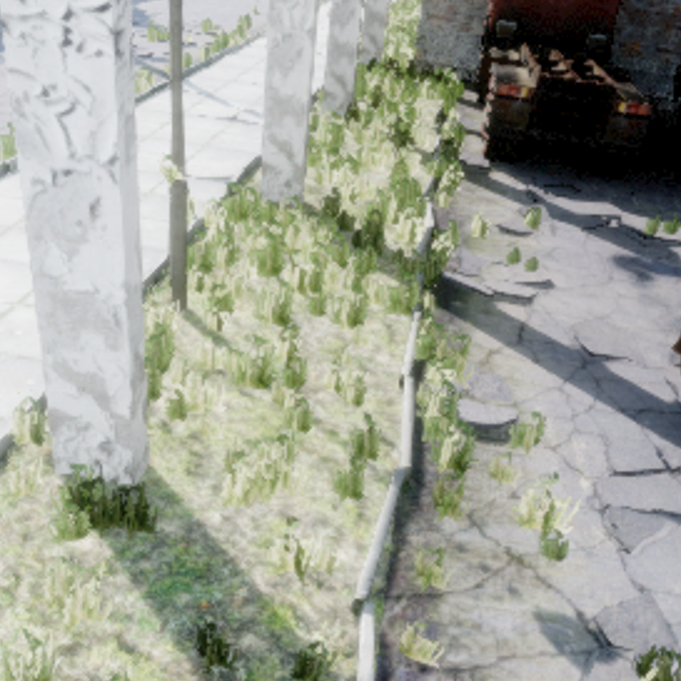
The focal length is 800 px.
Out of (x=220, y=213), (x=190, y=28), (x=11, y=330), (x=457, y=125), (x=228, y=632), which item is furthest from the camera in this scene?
(x=190, y=28)

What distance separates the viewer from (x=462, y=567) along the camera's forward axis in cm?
532

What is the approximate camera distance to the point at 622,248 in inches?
474

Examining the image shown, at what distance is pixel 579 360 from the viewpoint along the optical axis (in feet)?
27.7

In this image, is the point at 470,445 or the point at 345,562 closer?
the point at 345,562

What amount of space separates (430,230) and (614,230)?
11.2 ft

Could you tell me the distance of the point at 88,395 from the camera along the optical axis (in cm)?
551

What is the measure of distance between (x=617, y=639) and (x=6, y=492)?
13.6 ft

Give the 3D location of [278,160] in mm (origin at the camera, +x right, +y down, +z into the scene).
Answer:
(-860, -2454, 11842)

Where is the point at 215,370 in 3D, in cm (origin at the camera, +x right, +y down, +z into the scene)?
(-114, 32, 745)

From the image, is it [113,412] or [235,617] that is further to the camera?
[113,412]

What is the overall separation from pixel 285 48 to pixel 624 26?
15.4 meters

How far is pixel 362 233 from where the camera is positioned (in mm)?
11105

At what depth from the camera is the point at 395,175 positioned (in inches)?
515

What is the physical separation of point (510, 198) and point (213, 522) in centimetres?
973

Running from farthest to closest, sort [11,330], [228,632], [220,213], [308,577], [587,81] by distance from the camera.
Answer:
[587,81] > [220,213] > [11,330] > [308,577] > [228,632]

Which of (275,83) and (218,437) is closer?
(218,437)

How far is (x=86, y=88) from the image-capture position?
4645 millimetres

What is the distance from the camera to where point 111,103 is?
466cm

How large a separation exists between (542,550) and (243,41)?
2199 centimetres

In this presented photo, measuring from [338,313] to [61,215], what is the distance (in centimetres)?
396

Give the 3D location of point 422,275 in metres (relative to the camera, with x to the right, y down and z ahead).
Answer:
(1.00, -0.72, 9.74)

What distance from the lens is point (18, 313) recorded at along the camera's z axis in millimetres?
8073
